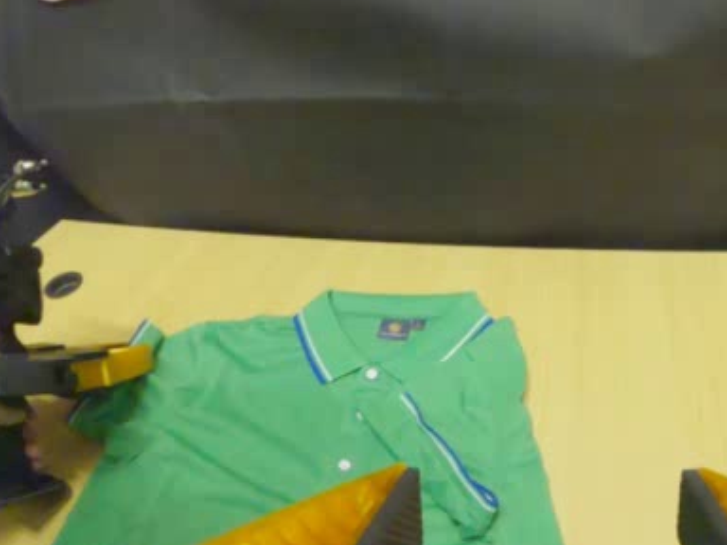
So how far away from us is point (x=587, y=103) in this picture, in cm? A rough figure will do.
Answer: 49 centimeters
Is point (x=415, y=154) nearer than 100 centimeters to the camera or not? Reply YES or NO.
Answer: YES
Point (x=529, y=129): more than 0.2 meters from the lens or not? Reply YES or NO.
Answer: YES
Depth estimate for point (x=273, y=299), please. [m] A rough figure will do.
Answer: 0.58 meters
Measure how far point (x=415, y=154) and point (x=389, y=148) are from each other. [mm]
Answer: 27 millimeters
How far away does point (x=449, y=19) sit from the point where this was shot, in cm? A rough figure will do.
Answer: 49 centimeters
